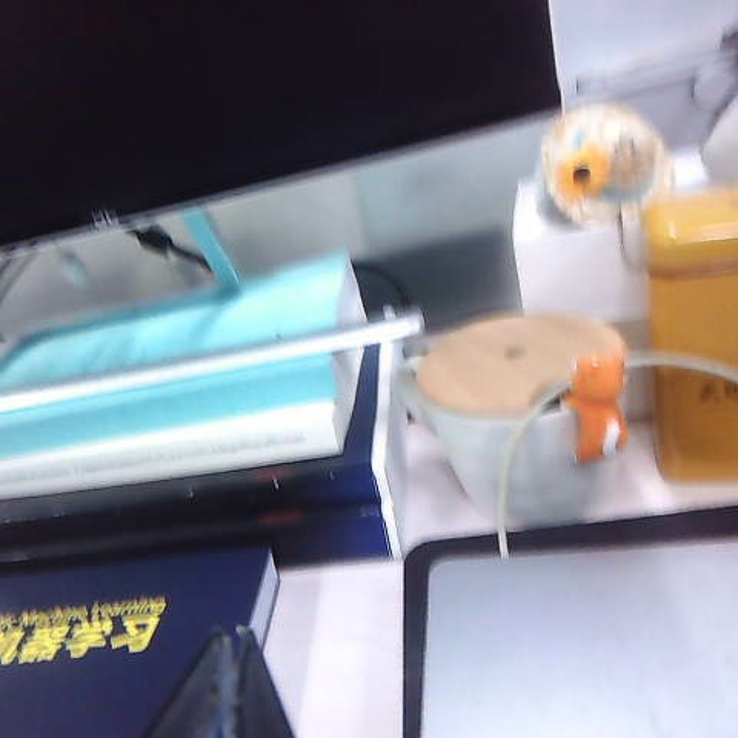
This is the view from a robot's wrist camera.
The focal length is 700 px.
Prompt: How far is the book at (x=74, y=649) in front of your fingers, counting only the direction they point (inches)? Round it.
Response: ~6 inches

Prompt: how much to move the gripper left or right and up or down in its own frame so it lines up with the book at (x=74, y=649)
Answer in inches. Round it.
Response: 4 inches to the left and 8 inches down

